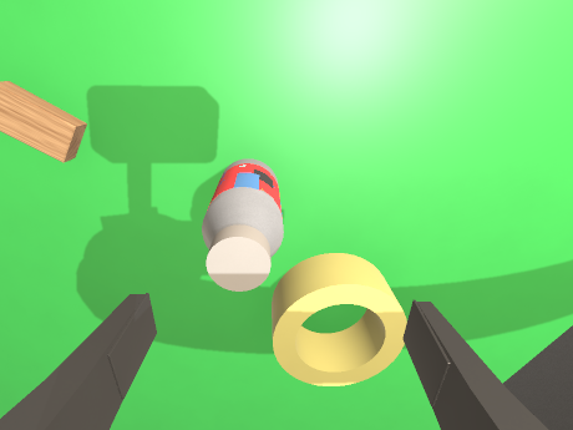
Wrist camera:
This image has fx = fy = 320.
Input: Teleop here — fingers closer to the bottle or the roll of tape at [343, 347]? Format: JSON
Output: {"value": "bottle"}
Input: Teleop here — fingers closer to the spot at [288, 428] or the block? Format: JSON
Output: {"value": "block"}
Input: Could you tell me the side and height adjustment to line the gripper up with the spot at [363, 57] in cm? Format: JSON Use signs: + is right and down.
Output: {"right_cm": 5.3, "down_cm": -8.2}
Input: How far do I shift left or right to line up with the spot at [364, 239] in cm? Format: JSON Use signs: + is right.
Output: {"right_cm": 6.9}
Input: Would the hand remain short of the spot at [363, 57] following a 6.7 centimetres forward move along its axis? Format: JSON
Output: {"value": true}
